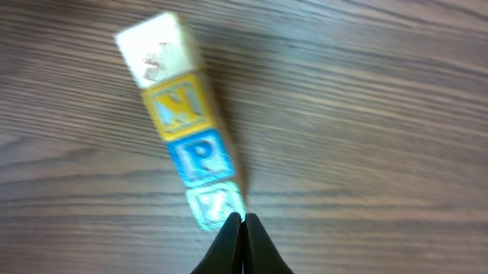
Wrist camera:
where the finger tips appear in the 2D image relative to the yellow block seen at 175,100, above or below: below
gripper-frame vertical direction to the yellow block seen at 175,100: up
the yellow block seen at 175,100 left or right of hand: left
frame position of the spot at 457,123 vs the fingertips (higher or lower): higher
